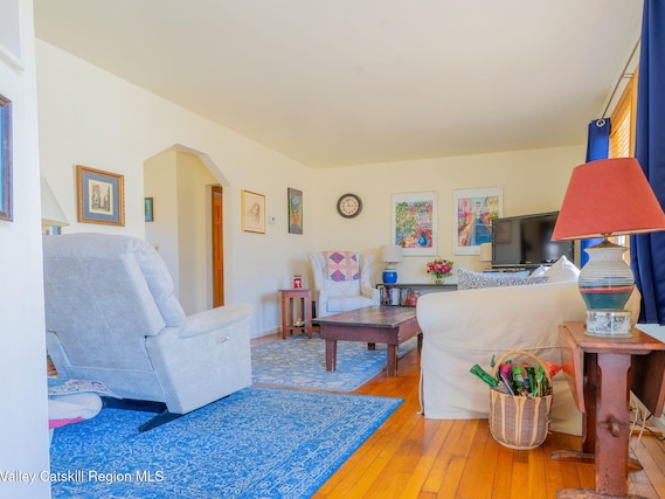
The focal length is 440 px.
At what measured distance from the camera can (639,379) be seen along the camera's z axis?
5.69 feet

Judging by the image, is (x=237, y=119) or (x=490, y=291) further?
(x=237, y=119)

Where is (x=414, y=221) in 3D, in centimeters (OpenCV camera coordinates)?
(120, -41, 649)

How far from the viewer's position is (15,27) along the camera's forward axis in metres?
1.17

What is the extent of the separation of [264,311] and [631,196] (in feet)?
14.8

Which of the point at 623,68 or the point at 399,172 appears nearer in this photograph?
the point at 623,68

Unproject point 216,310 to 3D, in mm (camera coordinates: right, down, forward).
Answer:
(-701, 367, 2638)

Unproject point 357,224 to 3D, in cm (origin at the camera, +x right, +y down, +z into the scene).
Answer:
(37, -38, 680)

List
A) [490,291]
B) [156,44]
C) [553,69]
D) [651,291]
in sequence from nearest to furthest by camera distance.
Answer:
[651,291]
[490,291]
[156,44]
[553,69]

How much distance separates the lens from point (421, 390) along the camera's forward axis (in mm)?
2548

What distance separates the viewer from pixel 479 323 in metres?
2.38

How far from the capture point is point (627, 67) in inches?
125

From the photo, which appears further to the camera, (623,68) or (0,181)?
(623,68)

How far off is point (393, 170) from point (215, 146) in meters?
2.91

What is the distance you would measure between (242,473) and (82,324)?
3.70 ft

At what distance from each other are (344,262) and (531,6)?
3.84 meters

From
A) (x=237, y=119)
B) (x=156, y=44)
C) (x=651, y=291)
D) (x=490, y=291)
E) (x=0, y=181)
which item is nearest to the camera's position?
(x=0, y=181)

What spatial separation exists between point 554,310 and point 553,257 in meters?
3.33

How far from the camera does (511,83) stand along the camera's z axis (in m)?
3.71

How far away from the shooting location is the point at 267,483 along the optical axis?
1.68 meters

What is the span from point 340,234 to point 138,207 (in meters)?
3.70

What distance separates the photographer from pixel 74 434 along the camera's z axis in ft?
7.22

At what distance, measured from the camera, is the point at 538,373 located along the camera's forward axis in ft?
6.88
